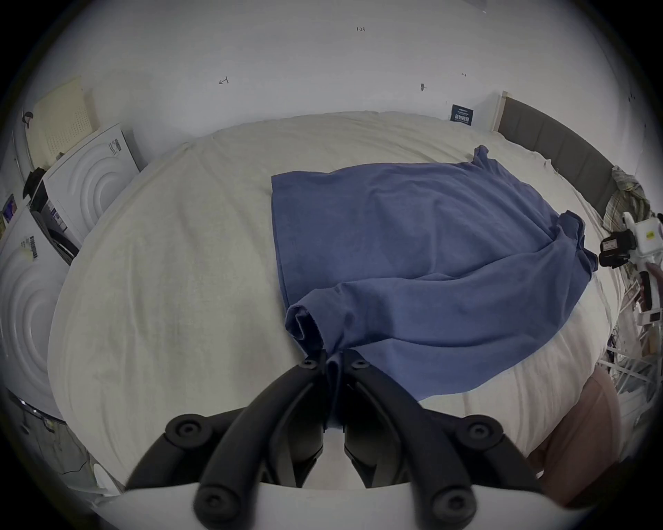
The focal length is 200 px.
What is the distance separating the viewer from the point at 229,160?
0.386 meters

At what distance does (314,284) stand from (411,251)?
0.106 metres

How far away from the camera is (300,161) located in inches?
13.54

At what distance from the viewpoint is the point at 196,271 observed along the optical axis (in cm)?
19.8

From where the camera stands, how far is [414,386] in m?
0.123

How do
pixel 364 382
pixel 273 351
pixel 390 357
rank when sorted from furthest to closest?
pixel 273 351, pixel 390 357, pixel 364 382

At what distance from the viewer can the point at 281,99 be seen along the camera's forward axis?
0.687 metres

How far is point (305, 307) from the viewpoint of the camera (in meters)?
0.133

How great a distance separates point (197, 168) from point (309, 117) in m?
0.520

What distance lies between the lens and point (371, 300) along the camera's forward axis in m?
0.152

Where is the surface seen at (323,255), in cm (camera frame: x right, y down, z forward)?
(-0.9, -1.1, 20.0)

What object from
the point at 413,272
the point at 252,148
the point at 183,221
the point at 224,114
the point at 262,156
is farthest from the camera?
the point at 224,114

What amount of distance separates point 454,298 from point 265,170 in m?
0.361

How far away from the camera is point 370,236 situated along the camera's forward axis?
0.214 meters

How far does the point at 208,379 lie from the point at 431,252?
0.254 meters

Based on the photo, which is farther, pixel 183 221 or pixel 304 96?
pixel 304 96

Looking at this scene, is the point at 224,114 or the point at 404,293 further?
the point at 224,114

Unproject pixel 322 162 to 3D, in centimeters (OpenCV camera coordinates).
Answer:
(-1.8, -19.7, 34.0)

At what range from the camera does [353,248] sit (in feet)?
0.670

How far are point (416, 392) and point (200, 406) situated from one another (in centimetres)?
18.3

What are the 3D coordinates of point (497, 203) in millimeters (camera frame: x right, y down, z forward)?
(283, -108, 249)

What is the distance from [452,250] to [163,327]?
1.108ft
